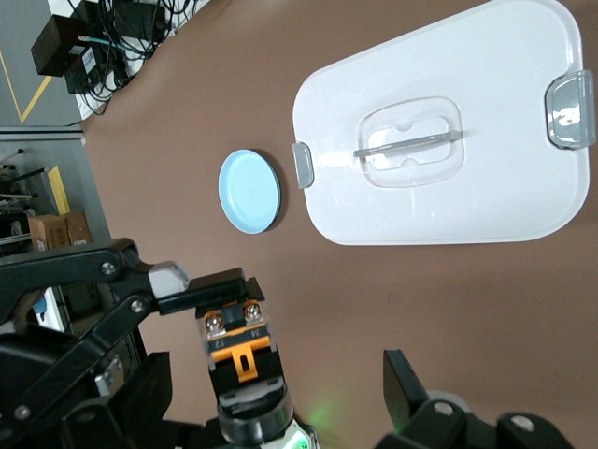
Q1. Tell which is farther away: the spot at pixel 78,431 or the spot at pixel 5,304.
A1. the spot at pixel 5,304

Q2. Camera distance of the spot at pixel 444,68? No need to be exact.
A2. 376mm

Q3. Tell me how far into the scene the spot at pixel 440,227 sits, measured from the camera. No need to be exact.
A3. 414mm

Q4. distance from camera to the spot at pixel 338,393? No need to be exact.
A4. 768mm

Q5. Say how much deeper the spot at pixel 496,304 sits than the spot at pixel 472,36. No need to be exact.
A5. 184mm

